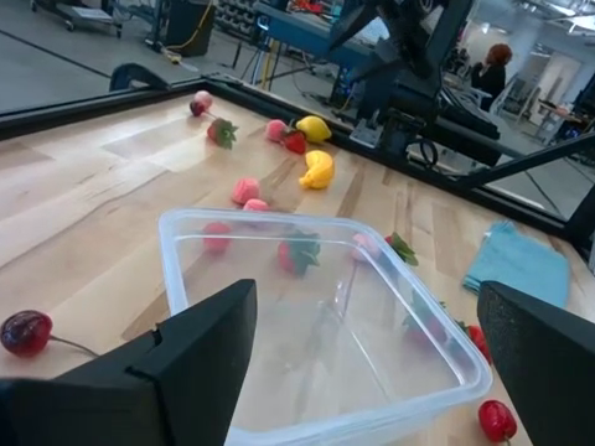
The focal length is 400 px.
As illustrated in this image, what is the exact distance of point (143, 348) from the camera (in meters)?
0.069

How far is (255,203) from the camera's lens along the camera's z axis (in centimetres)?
41.9

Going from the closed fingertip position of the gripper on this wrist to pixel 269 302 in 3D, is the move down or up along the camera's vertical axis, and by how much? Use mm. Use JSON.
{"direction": "down", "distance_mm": 46}

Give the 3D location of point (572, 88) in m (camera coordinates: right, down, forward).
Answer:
(2.537, -1.248, 3.483)

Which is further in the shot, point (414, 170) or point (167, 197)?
point (414, 170)

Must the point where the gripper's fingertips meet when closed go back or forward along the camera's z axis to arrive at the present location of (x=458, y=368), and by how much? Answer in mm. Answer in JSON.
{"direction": "forward", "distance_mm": 123}

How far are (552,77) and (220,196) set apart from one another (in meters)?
4.130

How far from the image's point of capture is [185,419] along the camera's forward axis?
68 millimetres

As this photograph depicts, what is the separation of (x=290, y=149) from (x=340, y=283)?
0.340m

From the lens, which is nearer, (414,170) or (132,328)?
(132,328)

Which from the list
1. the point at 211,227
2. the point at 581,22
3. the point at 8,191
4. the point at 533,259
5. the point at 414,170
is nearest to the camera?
the point at 211,227

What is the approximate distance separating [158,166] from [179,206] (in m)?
0.084

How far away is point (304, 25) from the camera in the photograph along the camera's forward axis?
0.990 m

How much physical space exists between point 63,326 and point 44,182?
182 millimetres

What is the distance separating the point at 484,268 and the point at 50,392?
1.638 feet

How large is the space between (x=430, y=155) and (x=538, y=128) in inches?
137.60

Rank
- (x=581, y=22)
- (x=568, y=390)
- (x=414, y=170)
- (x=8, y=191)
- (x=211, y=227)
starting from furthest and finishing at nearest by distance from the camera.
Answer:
(x=581, y=22), (x=414, y=170), (x=8, y=191), (x=211, y=227), (x=568, y=390)

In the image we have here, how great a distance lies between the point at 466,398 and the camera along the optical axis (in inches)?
7.63

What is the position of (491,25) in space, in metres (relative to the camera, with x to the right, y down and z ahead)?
(1.785, -1.824, 3.543)

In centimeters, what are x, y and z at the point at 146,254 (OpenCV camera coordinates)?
(-12.5, 2.6, 34.7)

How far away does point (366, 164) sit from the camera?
67.1cm

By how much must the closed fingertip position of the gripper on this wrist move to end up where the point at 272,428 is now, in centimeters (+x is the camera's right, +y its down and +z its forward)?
(-3.6, 10.9, 14.6)

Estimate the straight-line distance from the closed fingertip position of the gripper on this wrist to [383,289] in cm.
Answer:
20.5

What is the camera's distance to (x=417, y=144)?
72.2cm

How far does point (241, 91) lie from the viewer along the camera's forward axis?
783 mm

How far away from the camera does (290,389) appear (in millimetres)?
277

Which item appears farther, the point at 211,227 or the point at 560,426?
the point at 211,227
